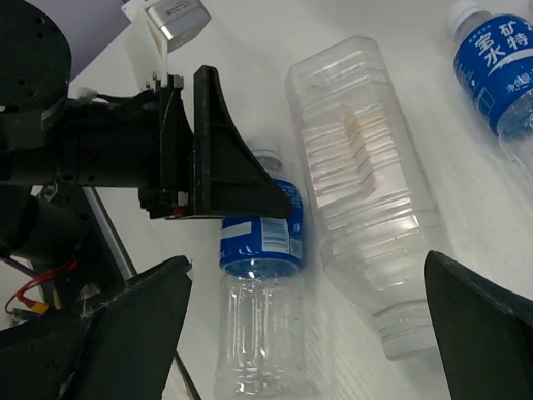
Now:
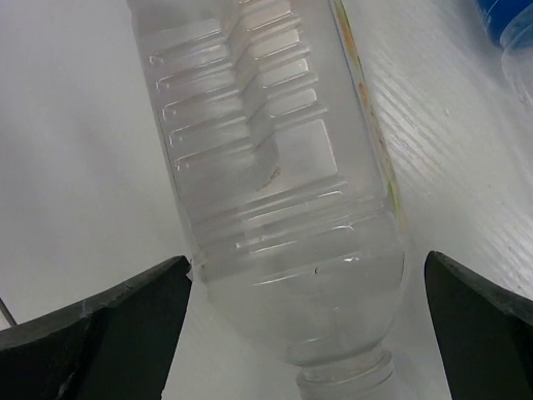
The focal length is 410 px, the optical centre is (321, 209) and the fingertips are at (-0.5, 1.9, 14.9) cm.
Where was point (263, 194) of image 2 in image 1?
[366, 201]
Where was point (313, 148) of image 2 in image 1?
[394, 177]
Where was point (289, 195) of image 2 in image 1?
[380, 201]
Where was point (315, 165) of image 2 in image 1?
[395, 185]
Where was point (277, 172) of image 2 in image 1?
[374, 189]
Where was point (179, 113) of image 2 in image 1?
[319, 167]
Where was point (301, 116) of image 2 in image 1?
[387, 162]
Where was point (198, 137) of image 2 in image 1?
[329, 178]
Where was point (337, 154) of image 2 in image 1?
[406, 180]
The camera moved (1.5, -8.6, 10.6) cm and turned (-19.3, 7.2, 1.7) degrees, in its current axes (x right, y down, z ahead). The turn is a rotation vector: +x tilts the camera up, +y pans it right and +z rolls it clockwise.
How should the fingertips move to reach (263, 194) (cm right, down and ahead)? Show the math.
Same point in image 1: (366, 201)
Lens distortion: small
Corrected for the turn = (366, 201) rotated by (19.3, -7.2, -1.7) degrees = (313, 56)
Disparity in y = 56 - 194 = -138 px
Pixels from centre = 56 - 209 = -153 px
Depth = (focal length · move down - pixels from centre · move ahead) / disparity = (410 · (-8.6) - (-153) · 10.6) / (-138) = (-3526 - (-1621.8)) / (-138) = -1904.2 / (-138) = 13.8 cm
Right of the camera = (x - centre x) · depth / focal length = (263 - 321) · 13.8 / 410 = -2.0 cm
Down from the camera = (y - centre y) · depth / focal length = (194 - 209) · 13.8 / 410 = -0.5 cm
Offset = (right, down, depth) - fingertips = (-2.0, -0.5, 13.8) - (-0.5, 1.9, 14.9) = (-1.5, -2.4, -1.1) cm
Between the fingers? no
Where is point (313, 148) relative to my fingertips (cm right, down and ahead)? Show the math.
Same point in image 1: (394, 177)
Lens distortion: small
Corrected for the turn = (394, 177) rotated by (19.3, -7.2, -1.7) degrees = (342, 28)
Disparity in y = 28 - 148 = -120 px
Pixels from centre = 28 - 209 = -181 px
Depth = (focal length · move down - pixels from centre · move ahead) / disparity = (410 · (-8.6) - (-181) · 10.6) / (-120) = (-3526 - (-1918.6)) / (-120) = -1607.4 / (-120) = 13.4 cm
Right of the camera = (x - centre x) · depth / focal length = (313 - 321) · 13.4 / 410 = -0.3 cm
Down from the camera = (y - centre y) · depth / focal length = (148 - 209) · 13.4 / 410 = -2.0 cm
Offset = (right, down, depth) - fingertips = (-0.3, -2.0, 13.4) - (-0.5, 1.9, 14.9) = (0.2, -3.9, -1.5) cm
Between the fingers? no
